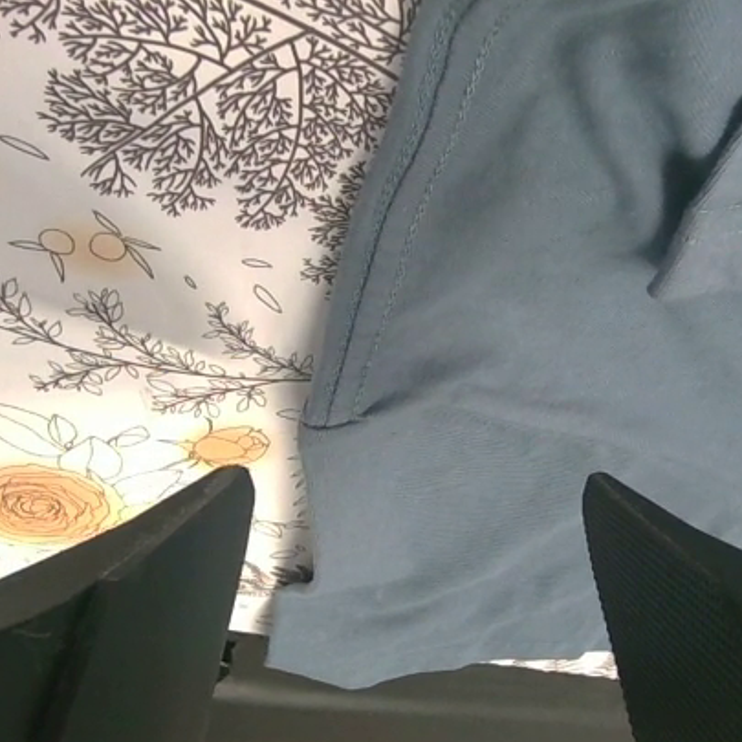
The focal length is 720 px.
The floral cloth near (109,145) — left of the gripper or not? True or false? True.
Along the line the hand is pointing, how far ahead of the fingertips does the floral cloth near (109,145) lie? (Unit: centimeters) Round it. About 3 centimeters along the axis.
